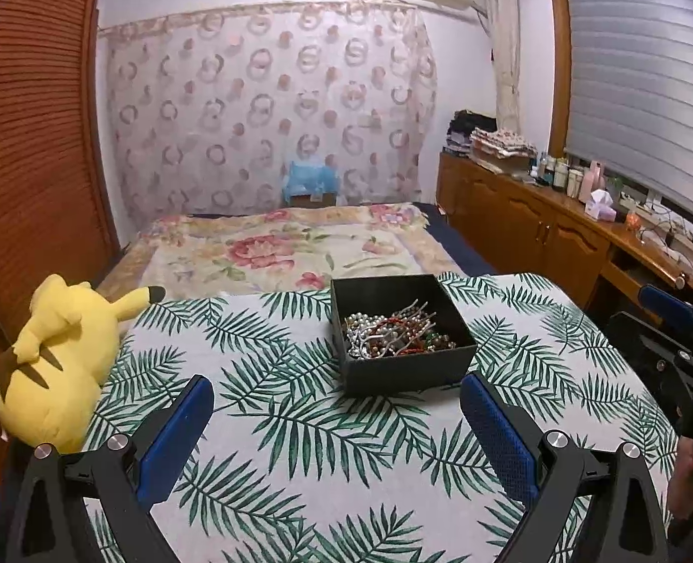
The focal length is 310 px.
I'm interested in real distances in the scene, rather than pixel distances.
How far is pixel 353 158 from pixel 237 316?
6.256 ft

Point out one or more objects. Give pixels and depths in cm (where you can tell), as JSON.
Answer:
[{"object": "black square box", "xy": [408, 367], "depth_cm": 26.7}, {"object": "floral blanket", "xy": [288, 244], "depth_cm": 120.2}, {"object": "yellow plush toy", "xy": [58, 355]}, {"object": "palm-leaf cloth", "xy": [288, 450], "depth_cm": 23.3}]

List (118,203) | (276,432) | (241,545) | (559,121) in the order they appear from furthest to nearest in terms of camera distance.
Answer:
(118,203), (559,121), (276,432), (241,545)

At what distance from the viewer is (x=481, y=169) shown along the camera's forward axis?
67.48 inches

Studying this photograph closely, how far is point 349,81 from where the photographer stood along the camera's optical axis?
1.759m

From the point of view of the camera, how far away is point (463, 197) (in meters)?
1.956

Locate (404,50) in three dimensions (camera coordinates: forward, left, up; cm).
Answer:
(167.9, -41.7, 160.9)

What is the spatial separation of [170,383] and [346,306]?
0.730ft

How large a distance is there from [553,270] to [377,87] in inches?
62.44

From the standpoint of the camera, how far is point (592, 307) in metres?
1.070

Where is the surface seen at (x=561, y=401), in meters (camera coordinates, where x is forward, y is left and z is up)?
(0.268, -0.245, -0.133)

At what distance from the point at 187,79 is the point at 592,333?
2.279m

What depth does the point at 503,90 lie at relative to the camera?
1634 millimetres

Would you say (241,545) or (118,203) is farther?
(118,203)

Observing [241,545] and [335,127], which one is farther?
[335,127]

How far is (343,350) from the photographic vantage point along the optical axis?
0.880 feet

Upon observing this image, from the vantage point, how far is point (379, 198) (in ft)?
7.217

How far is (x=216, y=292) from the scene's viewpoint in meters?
0.898
